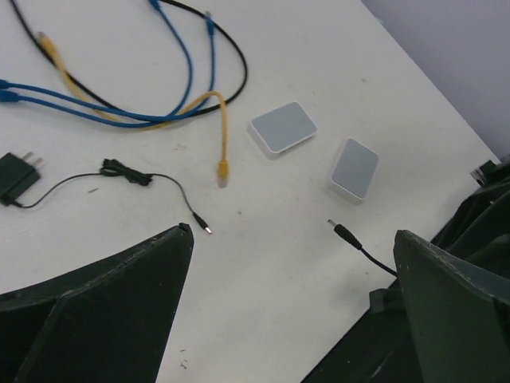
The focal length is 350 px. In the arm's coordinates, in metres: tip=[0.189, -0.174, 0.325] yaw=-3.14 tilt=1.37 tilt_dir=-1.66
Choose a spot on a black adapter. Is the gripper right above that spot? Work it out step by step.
Black adapter: pixel (5, 179)
Going straight down, the gripper lands at: (196, 318)
Offset right in the picture ~ -0.226 m
Offset up in the picture ~ 0.127 m
Picture right, in the arm's axes = (cos(yaw), sin(yaw)) = (cos(-3.14), sin(-3.14)) = (-1.000, -0.002)
Picture up, in the arm's axes = (-sin(yaw), cos(yaw)) = (0.002, -1.000)
Move = offset right * picture right + offset up * picture up = -0.226 * (-1.000, -0.002) + 0.127 * (0.002, -1.000) = (0.226, -0.127) m
Target = tip + move = (0.189, -0.174) + (0.226, -0.127) = (0.415, -0.301) m
Length of the move = sqrt(0.226**2 + (-0.127)**2) = 0.259 m
Lined up (within 0.02 m)? 0.259 >= 0.02, so no
